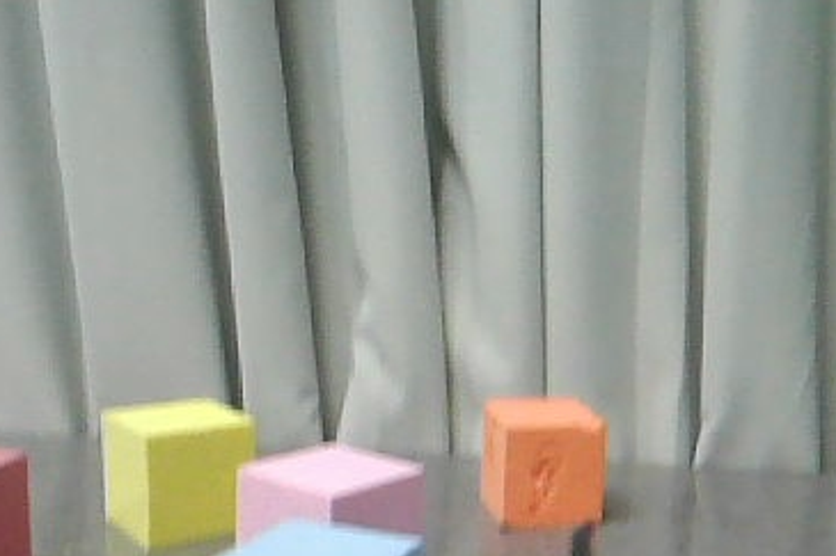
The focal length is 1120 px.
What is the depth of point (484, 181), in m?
0.766
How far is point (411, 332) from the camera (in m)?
0.785
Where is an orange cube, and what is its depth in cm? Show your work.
Location: (543, 477)
Endpoints: (543, 399), (543, 527)
Apparent size = 527 - 399 = 128 px
True size ≈ 7.6 cm
Distance = focal length * true size / apparent size = 1120 * 7.6 / 128 = 66.5 cm
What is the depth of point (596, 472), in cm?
64.3
